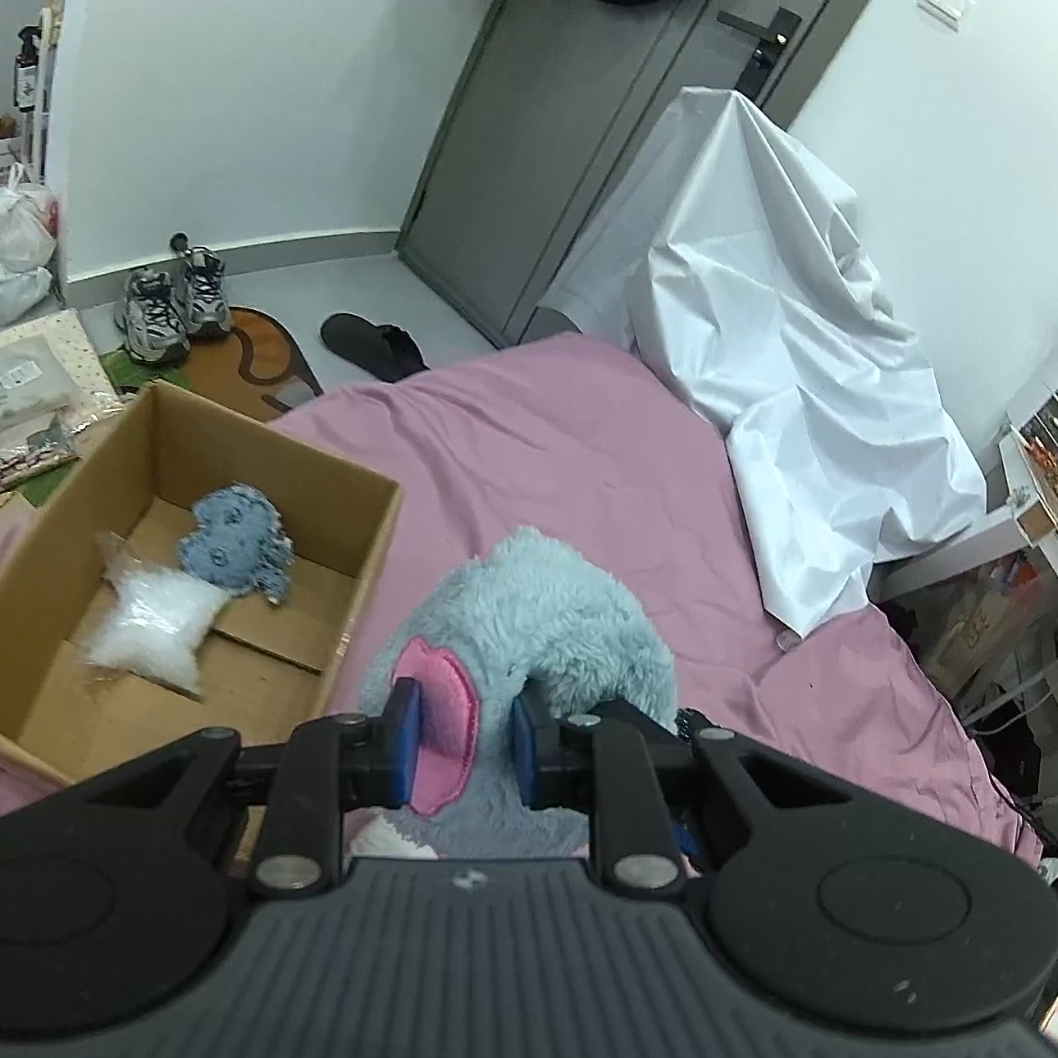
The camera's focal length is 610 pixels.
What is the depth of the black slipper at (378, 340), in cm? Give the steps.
Physical size ≈ 10.6 cm
Edge pixels: (361, 369), (388, 324)
Apparent size = sqrt((388 - 361)^2 + (369 - 324)^2) = 52 px
Depth = focal length * physical size / apparent size = 610 * 10.6 / 52 = 124.3 cm
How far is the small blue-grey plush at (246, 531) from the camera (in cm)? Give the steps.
Physical size ≈ 5.7 cm
Edge pixels: (225, 588), (262, 491)
Apparent size = sqrt((262 - 225)^2 + (588 - 491)^2) = 104 px
Depth = focal length * physical size / apparent size = 610 * 5.7 / 104 = 33.4 cm
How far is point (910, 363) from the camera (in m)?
0.724
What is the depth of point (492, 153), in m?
1.224
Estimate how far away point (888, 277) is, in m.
0.750
